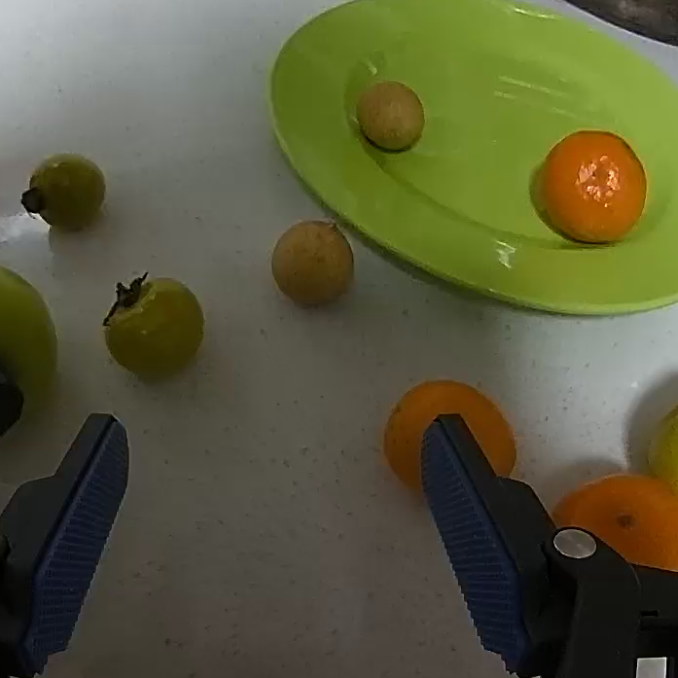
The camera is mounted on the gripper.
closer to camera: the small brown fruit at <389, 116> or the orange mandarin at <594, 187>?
I'd say the orange mandarin.
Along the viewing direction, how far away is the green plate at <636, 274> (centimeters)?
Estimated at 18.2 centimeters.
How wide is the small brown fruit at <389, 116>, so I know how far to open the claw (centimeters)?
Approximately 2.8 centimeters.
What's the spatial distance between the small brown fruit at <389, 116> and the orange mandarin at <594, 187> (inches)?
Somewhere around 3.2 inches.
